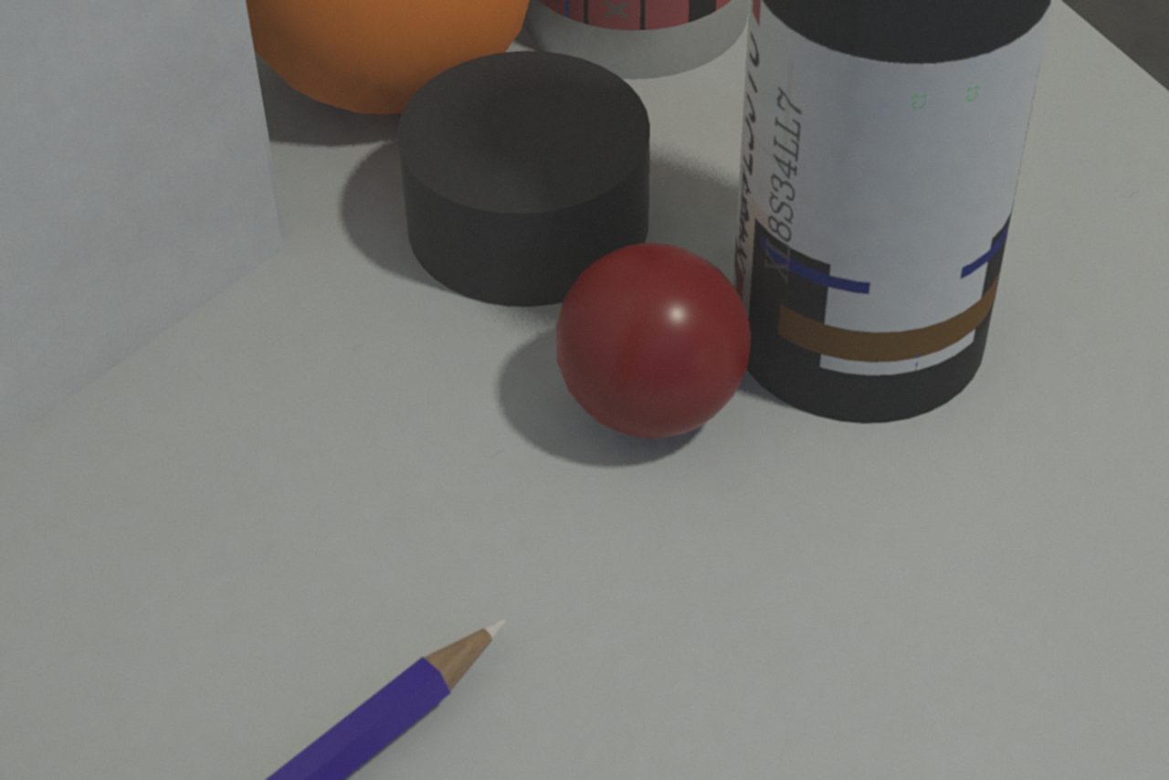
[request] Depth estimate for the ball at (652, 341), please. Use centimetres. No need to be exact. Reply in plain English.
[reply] The distance from the camera to the ball at (652, 341) is 38 cm.
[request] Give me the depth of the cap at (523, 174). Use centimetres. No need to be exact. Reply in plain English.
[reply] The cap at (523, 174) sits 43 cm from the camera.
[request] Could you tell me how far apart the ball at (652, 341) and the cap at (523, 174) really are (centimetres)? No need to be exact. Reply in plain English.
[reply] Between the ball at (652, 341) and the cap at (523, 174), the distance is 6 cm.
